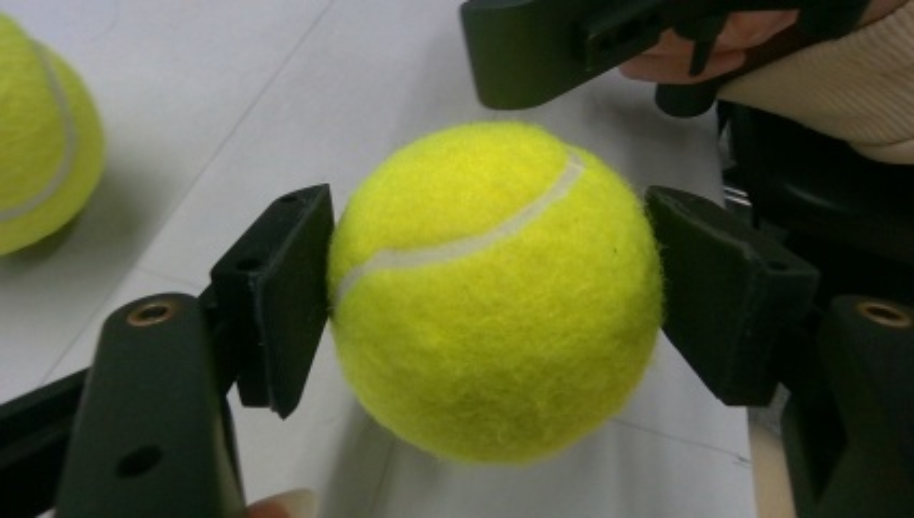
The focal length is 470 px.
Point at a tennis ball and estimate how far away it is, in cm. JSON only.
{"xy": [492, 273], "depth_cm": 7.0}
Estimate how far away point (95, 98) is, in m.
0.17
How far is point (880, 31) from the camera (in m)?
0.15
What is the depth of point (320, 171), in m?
0.17
